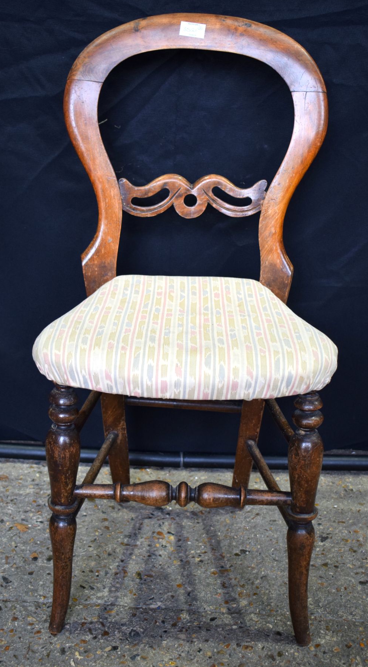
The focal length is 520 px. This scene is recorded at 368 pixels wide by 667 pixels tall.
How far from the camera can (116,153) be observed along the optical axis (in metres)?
1.16

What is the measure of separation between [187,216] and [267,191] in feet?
0.54

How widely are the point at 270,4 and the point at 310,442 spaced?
34.9 inches

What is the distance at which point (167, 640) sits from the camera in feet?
2.97

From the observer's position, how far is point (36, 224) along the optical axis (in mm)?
1243

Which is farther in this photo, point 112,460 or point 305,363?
point 112,460

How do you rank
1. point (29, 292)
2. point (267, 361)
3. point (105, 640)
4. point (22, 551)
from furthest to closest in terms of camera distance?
point (29, 292)
point (22, 551)
point (105, 640)
point (267, 361)

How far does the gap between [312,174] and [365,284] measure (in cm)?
31

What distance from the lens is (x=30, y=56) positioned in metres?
1.11

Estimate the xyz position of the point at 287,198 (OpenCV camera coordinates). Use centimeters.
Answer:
(20, -26, 101)

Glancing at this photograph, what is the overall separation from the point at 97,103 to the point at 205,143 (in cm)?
28

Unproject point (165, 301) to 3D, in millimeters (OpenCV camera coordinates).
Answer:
(-31, -55, 888)

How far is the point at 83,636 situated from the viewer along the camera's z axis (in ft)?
2.98

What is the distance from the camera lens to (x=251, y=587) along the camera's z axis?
1026mm

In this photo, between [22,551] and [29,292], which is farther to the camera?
[29,292]

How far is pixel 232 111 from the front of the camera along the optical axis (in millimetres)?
1129

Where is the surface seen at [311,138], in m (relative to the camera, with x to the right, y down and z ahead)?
(0.24, -0.37, 0.97)

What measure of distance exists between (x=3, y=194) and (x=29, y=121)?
0.18 meters

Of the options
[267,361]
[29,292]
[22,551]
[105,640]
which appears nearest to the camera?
[267,361]

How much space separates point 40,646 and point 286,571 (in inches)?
19.4

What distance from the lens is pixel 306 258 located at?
1251 mm

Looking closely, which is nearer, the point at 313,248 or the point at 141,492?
the point at 141,492

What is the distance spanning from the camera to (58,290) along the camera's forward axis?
1.31 m
